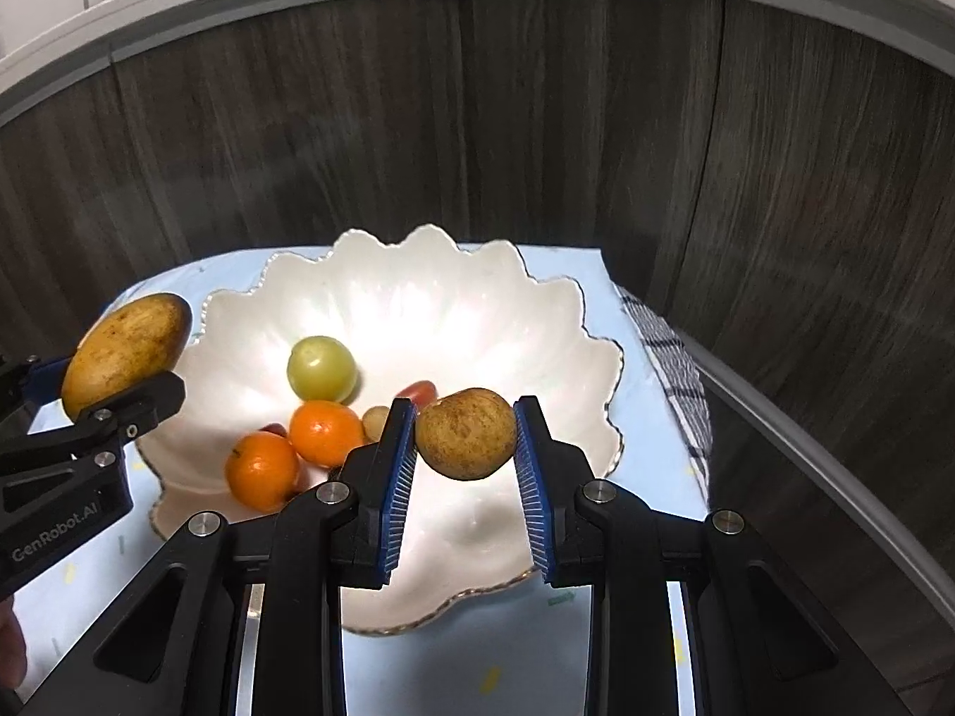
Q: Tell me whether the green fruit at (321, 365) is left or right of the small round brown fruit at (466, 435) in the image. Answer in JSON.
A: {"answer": "left"}
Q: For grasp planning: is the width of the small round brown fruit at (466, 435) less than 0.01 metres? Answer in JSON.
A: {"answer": false}
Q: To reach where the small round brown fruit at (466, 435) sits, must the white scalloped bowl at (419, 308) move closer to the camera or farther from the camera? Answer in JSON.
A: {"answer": "closer"}
